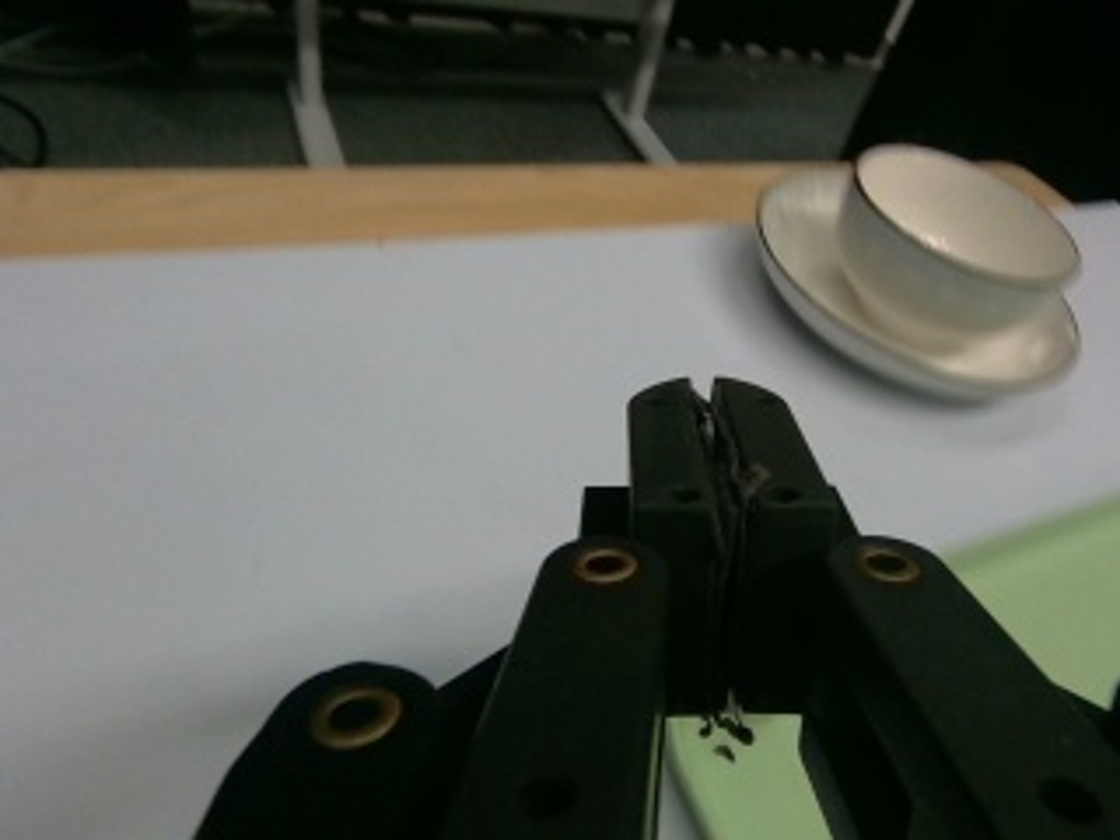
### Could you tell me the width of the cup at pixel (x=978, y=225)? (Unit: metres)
0.102 m

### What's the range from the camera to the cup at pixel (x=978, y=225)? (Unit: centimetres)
40.2 cm

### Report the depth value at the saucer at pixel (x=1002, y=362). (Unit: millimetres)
380 mm

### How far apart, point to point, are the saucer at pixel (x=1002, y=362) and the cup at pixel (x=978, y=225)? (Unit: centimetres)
7.7 cm

